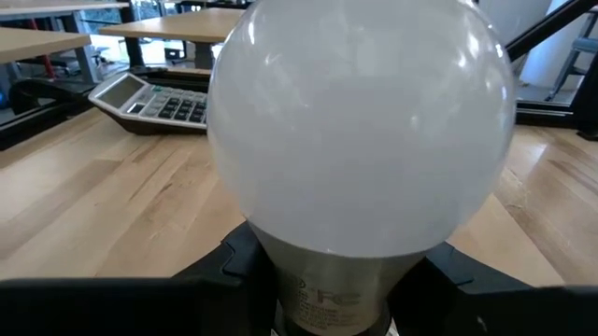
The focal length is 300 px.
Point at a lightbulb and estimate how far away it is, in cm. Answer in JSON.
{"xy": [360, 131], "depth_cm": 4.7}
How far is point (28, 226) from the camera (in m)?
0.18
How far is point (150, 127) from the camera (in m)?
0.30
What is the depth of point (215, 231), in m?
0.19
